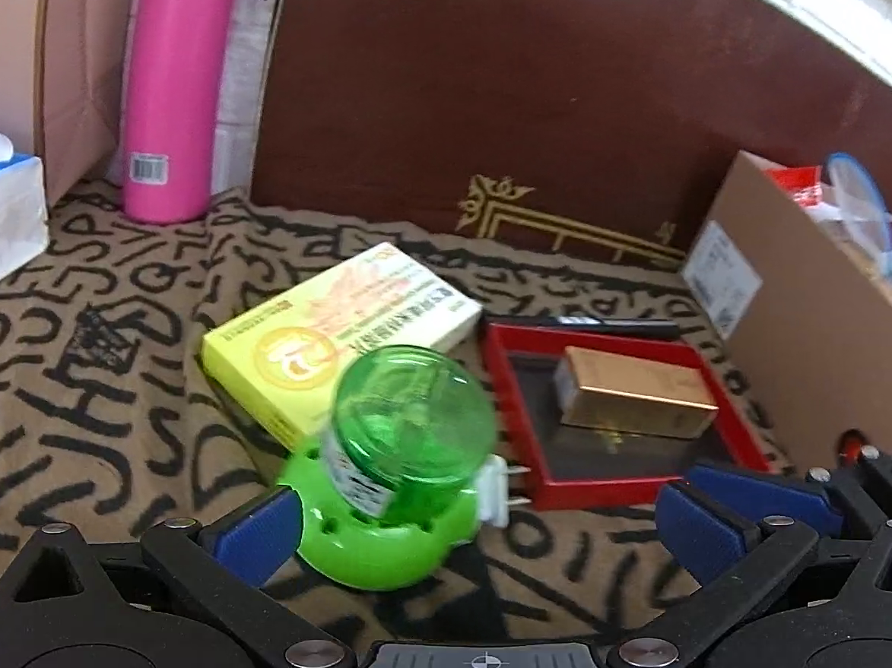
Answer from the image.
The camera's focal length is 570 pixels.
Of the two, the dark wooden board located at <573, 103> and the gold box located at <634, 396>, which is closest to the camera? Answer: The gold box.
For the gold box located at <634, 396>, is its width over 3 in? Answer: No.
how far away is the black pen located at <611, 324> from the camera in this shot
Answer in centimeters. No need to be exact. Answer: 33 cm.
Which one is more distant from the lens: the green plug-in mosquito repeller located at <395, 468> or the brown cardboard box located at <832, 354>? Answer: The brown cardboard box.
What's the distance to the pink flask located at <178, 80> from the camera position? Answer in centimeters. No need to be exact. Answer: 28 cm.
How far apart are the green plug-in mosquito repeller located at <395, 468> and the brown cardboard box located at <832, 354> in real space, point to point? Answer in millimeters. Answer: 273 mm.
